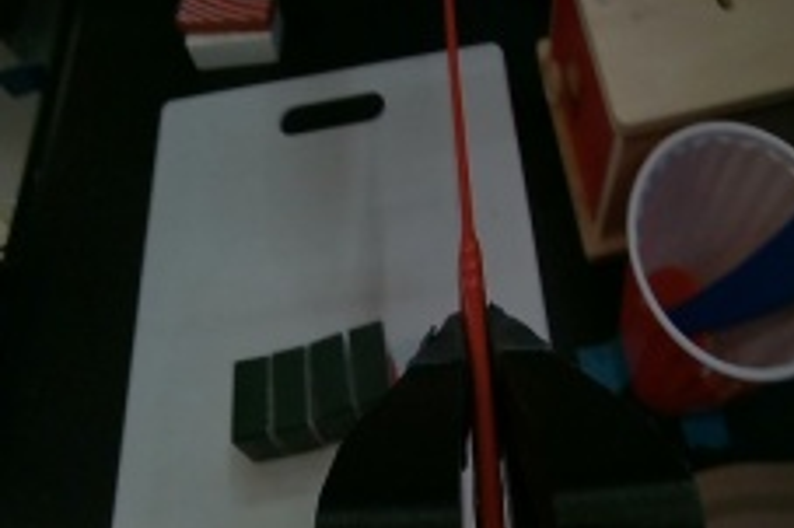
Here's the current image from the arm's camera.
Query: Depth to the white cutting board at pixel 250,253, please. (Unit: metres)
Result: 0.407 m.
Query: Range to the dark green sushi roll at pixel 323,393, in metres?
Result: 0.323 m.
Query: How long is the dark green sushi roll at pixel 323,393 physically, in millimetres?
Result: 93 mm.
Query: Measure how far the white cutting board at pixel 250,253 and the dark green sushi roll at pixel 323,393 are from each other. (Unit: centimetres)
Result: 13.0 cm.
